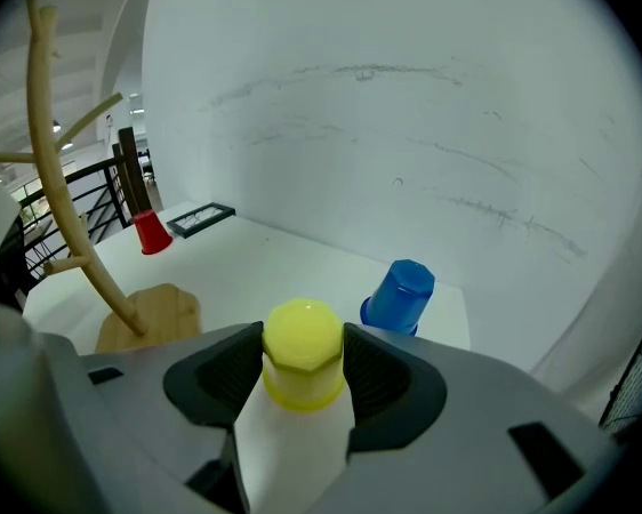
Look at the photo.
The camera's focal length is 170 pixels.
I'd like to know which is nearer the camera: the point at (351, 278) or the point at (171, 221).

point at (351, 278)

How far into the scene is the point at (375, 103), counting from the camera in centimetres? Just the number.

17.5

What is the depth value of the point at (207, 300) in centimetres? Just the number.

20.5

What's the depth to the point at (339, 239) in centimetres? Just the number.

31.5

please estimate depth for the point at (378, 168)
[centimetres] Just the number.

22.3

depth of the point at (334, 86)
[centimetres] Just the number.

18.0

Now find how far the point at (375, 103) is from the point at (207, 300). [centimetres] Just the number.

35.1

How far is the point at (334, 86) located from the point at (351, 278) in centimetres? Just the number.

28.8

